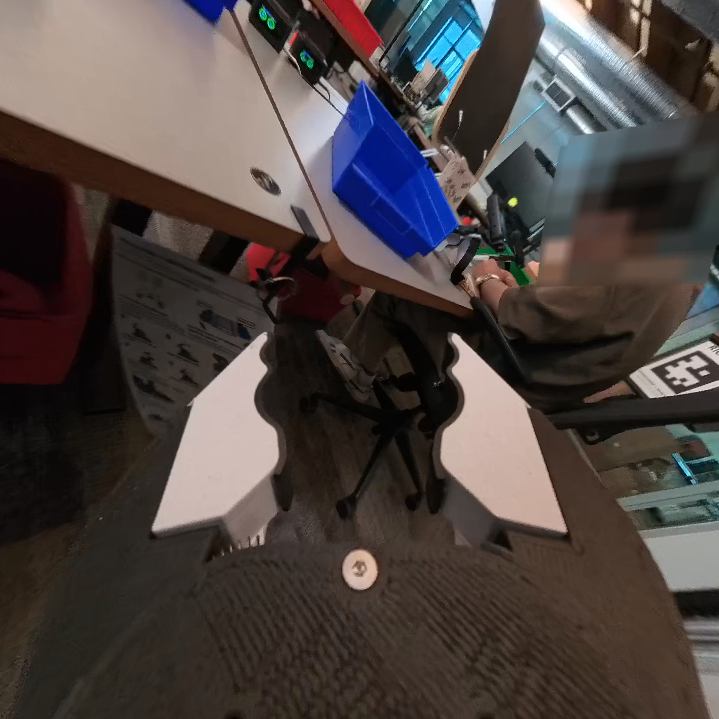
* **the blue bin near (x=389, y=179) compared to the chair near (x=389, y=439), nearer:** the blue bin
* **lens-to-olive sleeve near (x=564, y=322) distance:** 653 millimeters
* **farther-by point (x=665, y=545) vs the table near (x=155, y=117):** 2233 millimeters
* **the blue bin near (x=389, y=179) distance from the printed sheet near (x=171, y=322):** 569 millimeters
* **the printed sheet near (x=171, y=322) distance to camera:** 456 millimeters
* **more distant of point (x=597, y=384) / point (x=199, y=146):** point (x=597, y=384)
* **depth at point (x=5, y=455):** 591 millimeters
